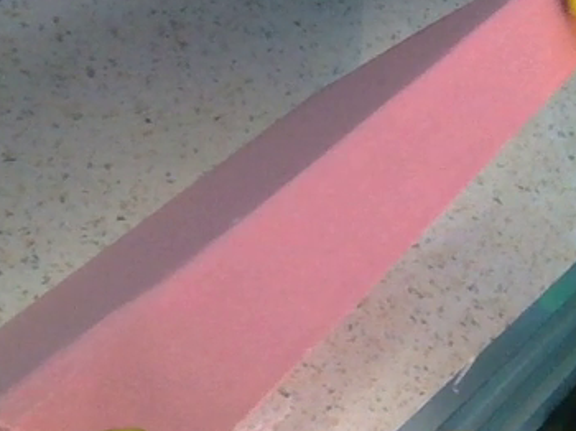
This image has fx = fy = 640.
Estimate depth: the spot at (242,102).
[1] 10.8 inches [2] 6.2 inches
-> [1] 10.8 inches
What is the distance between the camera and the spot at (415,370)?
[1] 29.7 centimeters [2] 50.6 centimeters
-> [1] 29.7 centimeters
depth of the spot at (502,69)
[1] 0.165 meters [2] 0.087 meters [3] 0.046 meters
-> [1] 0.165 meters
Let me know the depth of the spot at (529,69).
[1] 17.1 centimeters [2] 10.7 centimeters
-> [1] 17.1 centimeters
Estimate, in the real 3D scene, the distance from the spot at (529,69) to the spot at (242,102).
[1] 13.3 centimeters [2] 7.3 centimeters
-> [1] 13.3 centimeters
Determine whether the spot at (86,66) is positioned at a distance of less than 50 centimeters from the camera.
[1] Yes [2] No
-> [1] Yes
